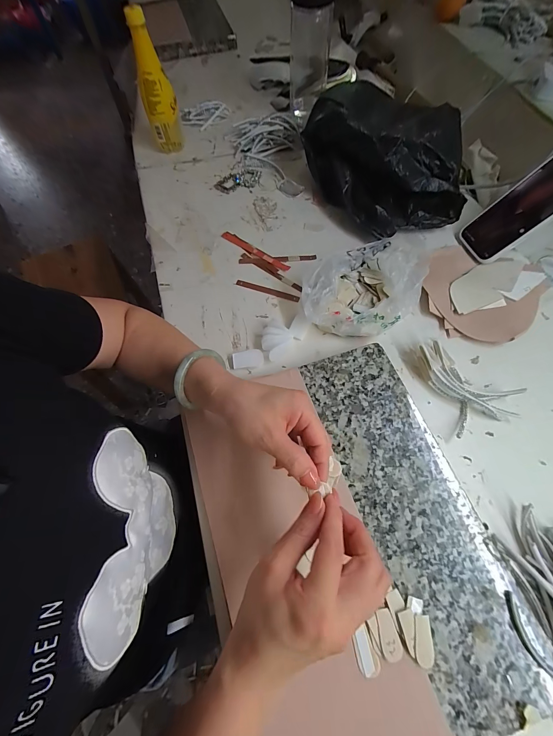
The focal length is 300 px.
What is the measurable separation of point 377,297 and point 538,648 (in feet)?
1.367

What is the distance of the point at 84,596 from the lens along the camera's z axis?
7.76 inches

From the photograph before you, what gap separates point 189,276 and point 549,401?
55.5cm

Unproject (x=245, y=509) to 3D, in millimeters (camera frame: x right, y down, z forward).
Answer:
(-34, 155, 332)

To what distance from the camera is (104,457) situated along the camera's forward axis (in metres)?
0.235

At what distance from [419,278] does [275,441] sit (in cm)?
31.6

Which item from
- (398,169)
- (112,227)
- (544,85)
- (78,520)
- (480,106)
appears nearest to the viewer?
(78,520)

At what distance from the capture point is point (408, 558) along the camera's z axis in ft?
1.040

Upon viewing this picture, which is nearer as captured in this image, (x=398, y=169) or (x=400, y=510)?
(x=400, y=510)

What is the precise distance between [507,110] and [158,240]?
0.794 m

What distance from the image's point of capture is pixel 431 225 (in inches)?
20.79

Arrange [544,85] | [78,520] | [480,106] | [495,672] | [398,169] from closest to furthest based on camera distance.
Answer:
1. [78,520]
2. [495,672]
3. [398,169]
4. [544,85]
5. [480,106]

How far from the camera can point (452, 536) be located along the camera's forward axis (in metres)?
0.324

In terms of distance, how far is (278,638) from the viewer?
7.62 inches

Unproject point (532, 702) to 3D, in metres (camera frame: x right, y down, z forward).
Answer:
(0.223, 0.290, 0.273)

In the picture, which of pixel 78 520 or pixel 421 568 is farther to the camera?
pixel 421 568

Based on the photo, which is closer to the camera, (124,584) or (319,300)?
(124,584)

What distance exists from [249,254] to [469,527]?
48.5 centimetres

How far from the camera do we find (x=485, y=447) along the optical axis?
38.5cm

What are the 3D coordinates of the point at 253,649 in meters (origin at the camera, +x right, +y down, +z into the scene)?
(-0.016, 0.186, 0.203)

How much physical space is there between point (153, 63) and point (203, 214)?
0.261 m

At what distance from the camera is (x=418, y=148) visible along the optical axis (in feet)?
1.625

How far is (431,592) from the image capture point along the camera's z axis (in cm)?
30.5
